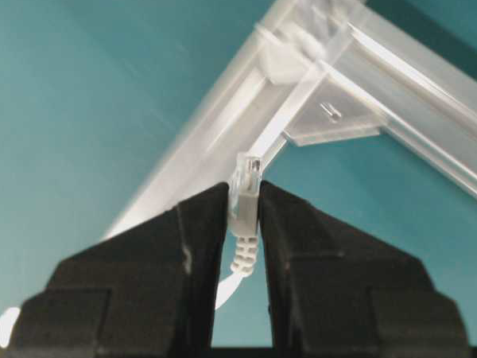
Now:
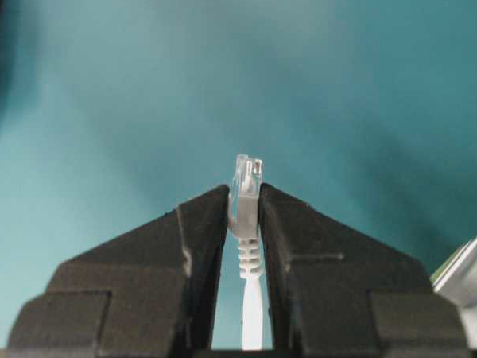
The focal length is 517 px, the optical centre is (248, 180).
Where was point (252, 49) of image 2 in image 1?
out of view
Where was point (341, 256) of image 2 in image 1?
on the gripper
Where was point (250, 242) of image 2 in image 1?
moved
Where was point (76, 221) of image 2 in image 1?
out of view
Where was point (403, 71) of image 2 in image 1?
out of view
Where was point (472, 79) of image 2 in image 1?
out of view
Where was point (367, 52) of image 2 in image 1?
out of view
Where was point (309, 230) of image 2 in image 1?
on the gripper
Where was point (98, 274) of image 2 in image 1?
on the gripper
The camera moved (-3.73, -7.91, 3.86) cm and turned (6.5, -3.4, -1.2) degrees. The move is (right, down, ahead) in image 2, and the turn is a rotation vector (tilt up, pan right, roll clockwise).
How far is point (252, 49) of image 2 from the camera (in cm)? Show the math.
In image 1: out of view, so can't triangulate
Depth ≈ 24.2 cm
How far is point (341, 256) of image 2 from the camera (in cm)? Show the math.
In image 1: it moves with the camera, so can't triangulate
Depth ≈ 8.7 cm
